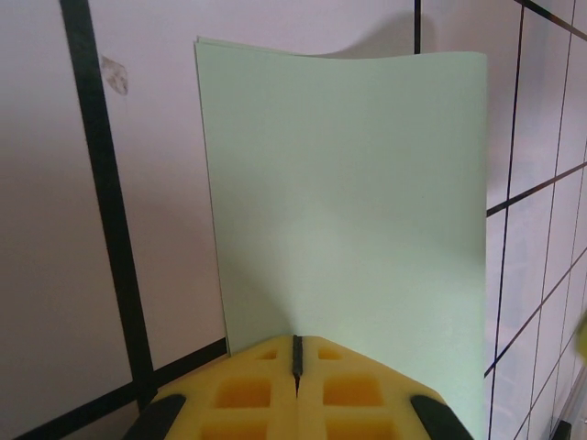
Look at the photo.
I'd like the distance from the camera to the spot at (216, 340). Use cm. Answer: Somewhere near 7.9 cm.
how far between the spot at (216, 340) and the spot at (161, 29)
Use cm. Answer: My estimate is 6.2 cm.
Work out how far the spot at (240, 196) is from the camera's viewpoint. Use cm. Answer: 7.8 cm or so.
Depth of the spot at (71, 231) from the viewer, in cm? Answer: About 5.7 cm from the camera.
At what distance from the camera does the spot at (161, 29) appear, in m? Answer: It's roughly 0.062 m from the lens.
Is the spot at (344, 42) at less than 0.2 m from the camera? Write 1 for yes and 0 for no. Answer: 1
